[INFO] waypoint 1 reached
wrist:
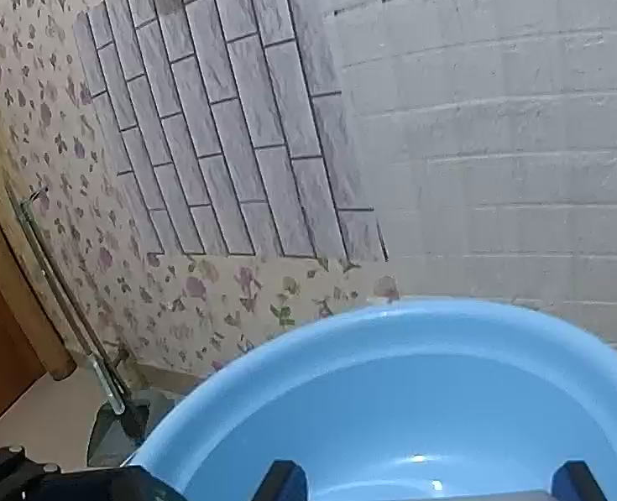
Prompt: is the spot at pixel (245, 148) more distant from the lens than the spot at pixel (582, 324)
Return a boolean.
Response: true

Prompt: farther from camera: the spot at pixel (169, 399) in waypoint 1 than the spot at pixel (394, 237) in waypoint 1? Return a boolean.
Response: true

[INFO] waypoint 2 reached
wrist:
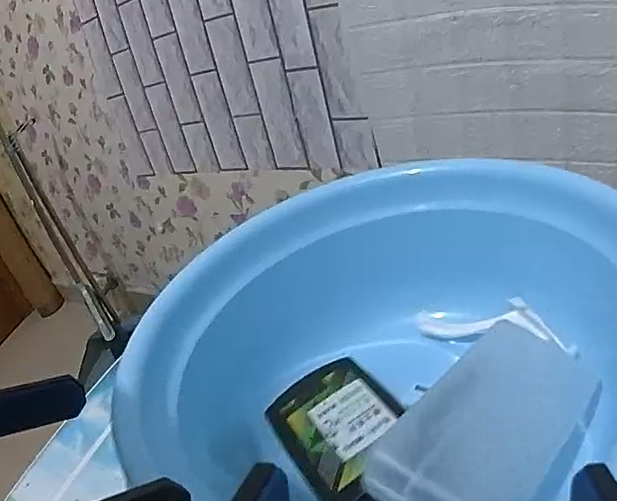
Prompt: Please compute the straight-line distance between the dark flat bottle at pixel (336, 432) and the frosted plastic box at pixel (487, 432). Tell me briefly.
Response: Around 78 mm.

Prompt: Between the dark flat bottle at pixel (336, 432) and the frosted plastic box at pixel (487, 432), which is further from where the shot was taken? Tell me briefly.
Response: The farther one is the dark flat bottle.

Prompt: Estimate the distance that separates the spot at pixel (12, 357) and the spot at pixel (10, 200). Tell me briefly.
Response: About 593 mm, straight-line.

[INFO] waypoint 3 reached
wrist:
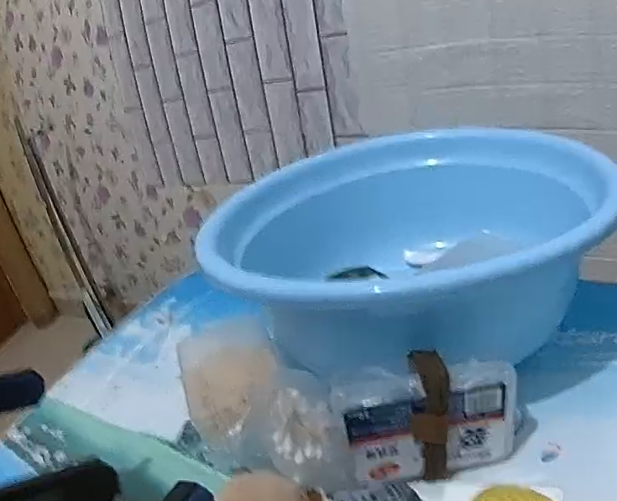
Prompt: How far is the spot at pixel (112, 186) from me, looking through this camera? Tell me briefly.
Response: Depth: 1400 mm.

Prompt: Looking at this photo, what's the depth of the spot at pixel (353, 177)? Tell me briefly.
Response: I'd estimate 411 mm.

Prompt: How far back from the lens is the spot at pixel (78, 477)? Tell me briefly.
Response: Approximately 139 mm.

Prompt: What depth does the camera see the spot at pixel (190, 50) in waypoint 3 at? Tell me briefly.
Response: It's roughly 1027 mm from the lens.

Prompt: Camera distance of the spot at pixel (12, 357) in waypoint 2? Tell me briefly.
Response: It's about 1788 mm away.

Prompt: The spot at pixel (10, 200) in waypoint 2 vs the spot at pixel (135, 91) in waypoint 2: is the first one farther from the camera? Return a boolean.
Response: true

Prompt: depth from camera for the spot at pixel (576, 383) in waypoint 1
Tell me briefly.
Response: Roughly 214 mm.

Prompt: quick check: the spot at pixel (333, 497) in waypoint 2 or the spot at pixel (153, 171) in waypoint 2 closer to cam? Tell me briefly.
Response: Pretty sure it's the spot at pixel (333, 497) in waypoint 2.

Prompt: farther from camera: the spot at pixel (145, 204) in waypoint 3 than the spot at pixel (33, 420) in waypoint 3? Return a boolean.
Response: true

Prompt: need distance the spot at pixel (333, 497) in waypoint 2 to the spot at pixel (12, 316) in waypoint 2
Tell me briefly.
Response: Around 2202 mm.

